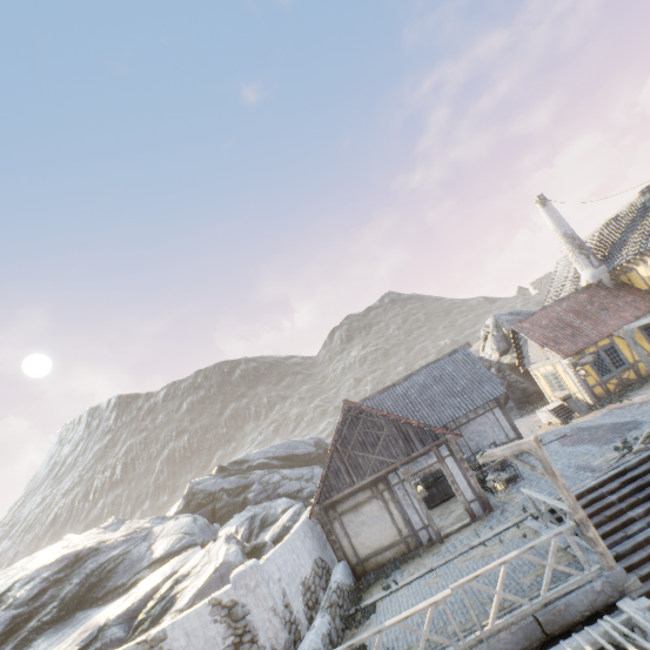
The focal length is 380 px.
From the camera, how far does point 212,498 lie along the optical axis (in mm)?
29305

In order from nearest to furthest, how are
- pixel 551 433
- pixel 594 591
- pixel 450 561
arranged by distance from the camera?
pixel 594 591 → pixel 450 561 → pixel 551 433

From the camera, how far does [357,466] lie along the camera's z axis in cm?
1382

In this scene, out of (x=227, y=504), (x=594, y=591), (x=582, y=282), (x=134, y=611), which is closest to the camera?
(x=594, y=591)

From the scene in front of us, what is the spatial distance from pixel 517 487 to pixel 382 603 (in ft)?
23.0

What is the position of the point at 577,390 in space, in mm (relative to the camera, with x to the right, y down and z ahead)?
(13473, 3598, 19691)

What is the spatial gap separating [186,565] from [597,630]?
15.1 meters

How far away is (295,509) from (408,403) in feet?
31.2

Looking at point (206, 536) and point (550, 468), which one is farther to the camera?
point (206, 536)

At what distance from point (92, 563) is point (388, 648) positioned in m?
18.6

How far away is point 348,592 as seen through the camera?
39.5 ft

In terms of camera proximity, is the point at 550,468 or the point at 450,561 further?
the point at 450,561

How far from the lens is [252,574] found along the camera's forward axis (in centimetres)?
916

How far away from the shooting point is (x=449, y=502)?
16619mm

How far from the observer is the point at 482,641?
24.3 ft

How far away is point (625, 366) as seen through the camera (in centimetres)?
1940

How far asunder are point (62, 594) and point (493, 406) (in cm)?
2297

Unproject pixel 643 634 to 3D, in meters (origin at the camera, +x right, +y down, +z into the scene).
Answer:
(5.79, 5.65, 6.47)

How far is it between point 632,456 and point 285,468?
25.9 metres

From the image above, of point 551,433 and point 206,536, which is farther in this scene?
point 206,536

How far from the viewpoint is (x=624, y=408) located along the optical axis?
1675cm

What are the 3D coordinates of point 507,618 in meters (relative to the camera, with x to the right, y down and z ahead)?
(3.75, 6.08, 7.38)

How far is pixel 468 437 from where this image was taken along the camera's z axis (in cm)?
1892
